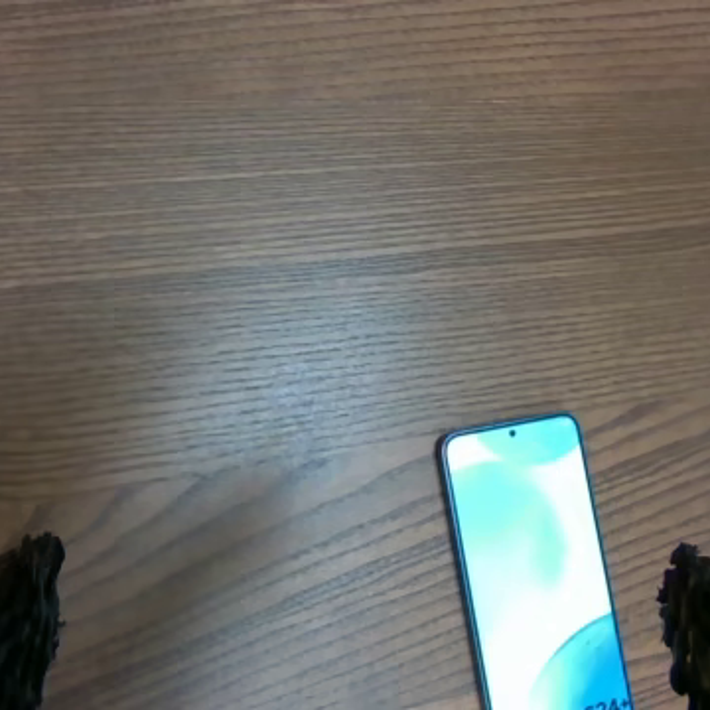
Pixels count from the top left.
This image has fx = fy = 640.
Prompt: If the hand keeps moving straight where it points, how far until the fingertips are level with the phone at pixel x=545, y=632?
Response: 14.6 cm

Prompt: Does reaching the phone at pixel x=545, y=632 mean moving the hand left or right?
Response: right

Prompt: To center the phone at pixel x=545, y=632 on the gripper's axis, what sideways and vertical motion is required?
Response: 8.5 cm to the right, then 18.1 cm down

